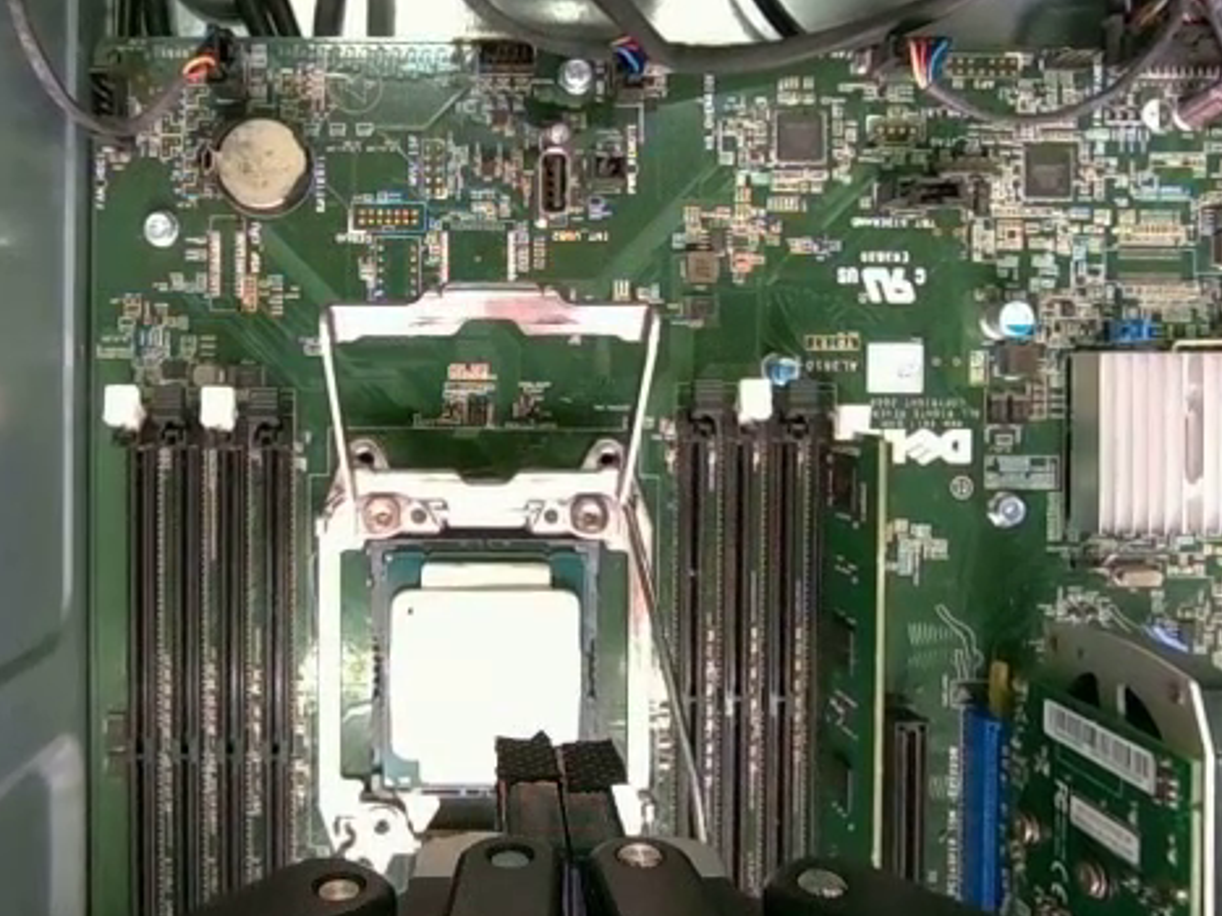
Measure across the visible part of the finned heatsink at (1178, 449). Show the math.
Real size ~ 4.1 cm
Edges: (1178, 352), (1178, 535)
Size in pixels = 535 - 352 = 183 px
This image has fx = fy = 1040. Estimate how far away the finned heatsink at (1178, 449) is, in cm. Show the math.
Distance from the camera = focal length * real size / size in pixels = 1040 * 4.1 / 183 = 23.3 cm
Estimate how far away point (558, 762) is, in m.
0.146
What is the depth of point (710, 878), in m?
0.108
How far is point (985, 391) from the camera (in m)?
0.239
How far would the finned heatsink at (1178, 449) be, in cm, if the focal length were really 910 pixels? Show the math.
Distance from the camera = focal length * real size / size in pixels = 910 * 4.1 / 183 = 20.4 cm
